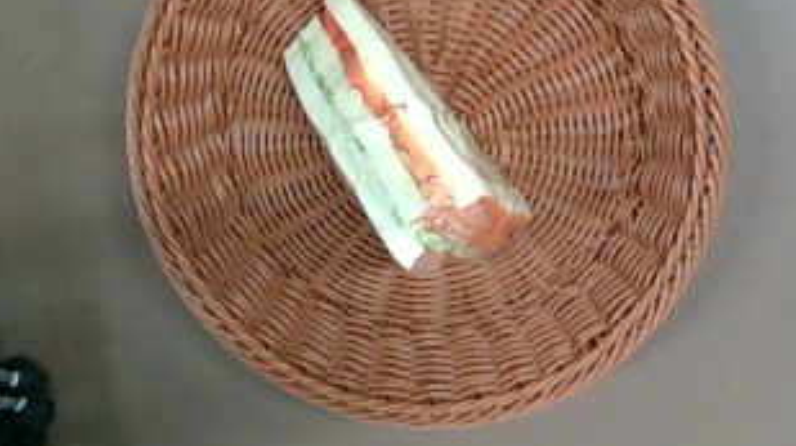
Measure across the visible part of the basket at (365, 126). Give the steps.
Real size ≈ 28.8 cm
Edges: (130, 126), (725, 126)
Apparent size = 725 - 130 = 595 px
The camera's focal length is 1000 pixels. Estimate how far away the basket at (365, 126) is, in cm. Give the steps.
Depth = focal length · real size / apparent size = 1000 · 28.8 / 595 = 48.4 cm
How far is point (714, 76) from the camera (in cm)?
47.1
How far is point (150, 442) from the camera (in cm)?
58.4
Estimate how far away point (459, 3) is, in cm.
50.4
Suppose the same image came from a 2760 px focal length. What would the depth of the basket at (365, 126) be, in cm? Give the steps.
Depth = focal length · real size / apparent size = 2760 · 28.8 / 595 = 133.6 cm
